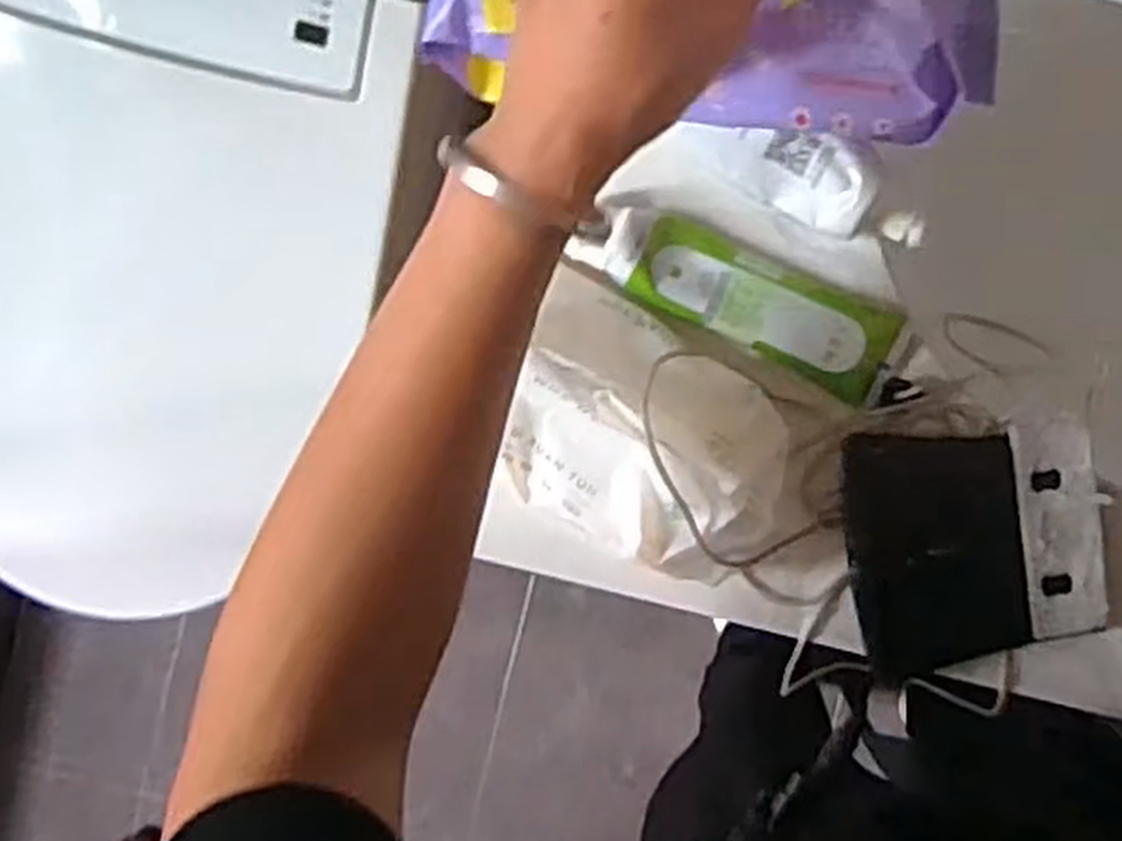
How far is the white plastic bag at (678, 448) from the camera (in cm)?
49.3
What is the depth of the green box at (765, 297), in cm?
50.8
